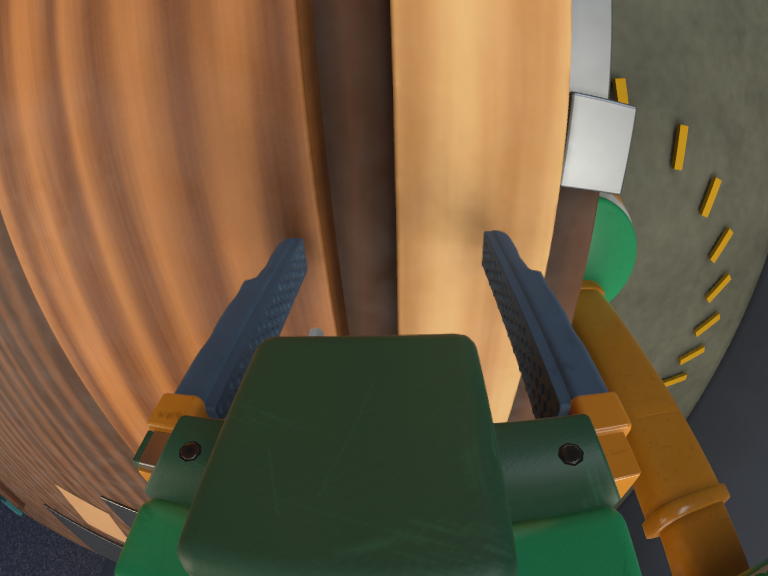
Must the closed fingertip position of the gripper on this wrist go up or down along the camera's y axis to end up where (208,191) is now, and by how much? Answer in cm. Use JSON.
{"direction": "up", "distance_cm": 3.0}

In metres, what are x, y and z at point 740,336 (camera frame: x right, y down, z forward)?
(1.623, 0.221, 1.154)

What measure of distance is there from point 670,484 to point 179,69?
69.8 cm

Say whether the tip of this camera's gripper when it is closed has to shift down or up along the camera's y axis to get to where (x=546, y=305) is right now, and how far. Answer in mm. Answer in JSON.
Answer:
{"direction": "down", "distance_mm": 22}

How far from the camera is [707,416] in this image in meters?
1.333

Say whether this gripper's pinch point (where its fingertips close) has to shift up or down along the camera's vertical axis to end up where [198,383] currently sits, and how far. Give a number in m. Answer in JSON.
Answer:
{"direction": "down", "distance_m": 0.042}

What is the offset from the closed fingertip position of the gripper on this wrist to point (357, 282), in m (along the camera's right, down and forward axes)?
(-0.020, 0.014, 0.061)

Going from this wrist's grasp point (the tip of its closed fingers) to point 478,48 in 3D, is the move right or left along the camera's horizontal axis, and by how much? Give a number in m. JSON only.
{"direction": "right", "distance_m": 0.036}

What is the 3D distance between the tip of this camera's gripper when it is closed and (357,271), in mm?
60

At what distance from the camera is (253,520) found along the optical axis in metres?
0.028

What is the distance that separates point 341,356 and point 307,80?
142 mm

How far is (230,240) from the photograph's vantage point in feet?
0.582

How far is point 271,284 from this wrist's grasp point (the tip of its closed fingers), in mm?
60

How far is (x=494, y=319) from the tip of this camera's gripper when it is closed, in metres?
0.077

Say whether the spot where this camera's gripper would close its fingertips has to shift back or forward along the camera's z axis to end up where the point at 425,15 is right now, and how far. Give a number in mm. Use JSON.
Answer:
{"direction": "back", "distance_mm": 42}

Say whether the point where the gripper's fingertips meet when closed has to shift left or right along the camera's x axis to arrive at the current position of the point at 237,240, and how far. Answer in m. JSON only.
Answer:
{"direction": "left", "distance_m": 0.077}

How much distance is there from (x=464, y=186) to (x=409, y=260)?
46 millimetres

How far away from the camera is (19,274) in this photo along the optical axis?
23.9cm

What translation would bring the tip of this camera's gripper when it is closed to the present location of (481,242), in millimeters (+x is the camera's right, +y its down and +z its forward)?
(44, -5, 13)

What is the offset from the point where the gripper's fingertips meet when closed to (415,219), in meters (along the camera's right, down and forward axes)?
(0.011, -0.015, 0.008)
